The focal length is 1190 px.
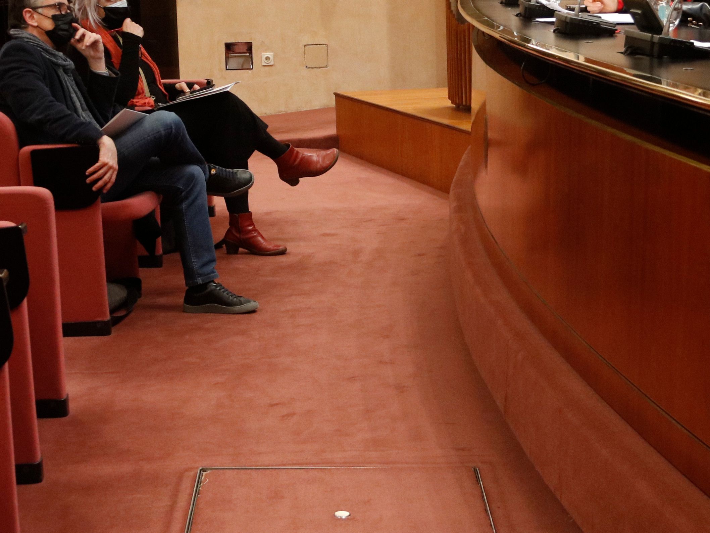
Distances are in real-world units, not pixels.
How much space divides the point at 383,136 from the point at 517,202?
356 cm

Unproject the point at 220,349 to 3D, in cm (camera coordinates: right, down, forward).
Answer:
(-41, 25, 363)

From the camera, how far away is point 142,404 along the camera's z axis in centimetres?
319

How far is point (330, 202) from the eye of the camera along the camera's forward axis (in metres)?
5.78

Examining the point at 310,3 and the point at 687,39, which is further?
the point at 310,3

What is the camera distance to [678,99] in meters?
1.90

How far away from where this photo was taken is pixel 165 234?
4886mm

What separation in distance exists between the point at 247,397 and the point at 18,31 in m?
1.51

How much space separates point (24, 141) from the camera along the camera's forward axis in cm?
379

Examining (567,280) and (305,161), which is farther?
(305,161)

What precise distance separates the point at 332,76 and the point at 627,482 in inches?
270

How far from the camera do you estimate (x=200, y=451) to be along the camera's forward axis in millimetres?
2872

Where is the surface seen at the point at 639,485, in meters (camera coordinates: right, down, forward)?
(0.48, 0.37, 2.06)

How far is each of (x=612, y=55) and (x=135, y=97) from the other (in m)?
2.57

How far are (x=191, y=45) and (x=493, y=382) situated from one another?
19.7ft

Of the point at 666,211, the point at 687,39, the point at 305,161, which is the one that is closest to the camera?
the point at 666,211

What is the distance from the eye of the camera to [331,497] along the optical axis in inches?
103

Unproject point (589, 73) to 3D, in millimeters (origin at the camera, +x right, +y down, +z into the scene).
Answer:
(477, -392, 2406)

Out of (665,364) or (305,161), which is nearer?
(665,364)

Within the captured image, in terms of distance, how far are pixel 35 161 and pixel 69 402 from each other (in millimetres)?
824

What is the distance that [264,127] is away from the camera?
4697 mm

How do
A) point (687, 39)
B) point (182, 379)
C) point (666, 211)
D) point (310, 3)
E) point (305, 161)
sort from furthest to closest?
point (310, 3)
point (305, 161)
point (182, 379)
point (687, 39)
point (666, 211)

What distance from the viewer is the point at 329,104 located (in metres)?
8.85
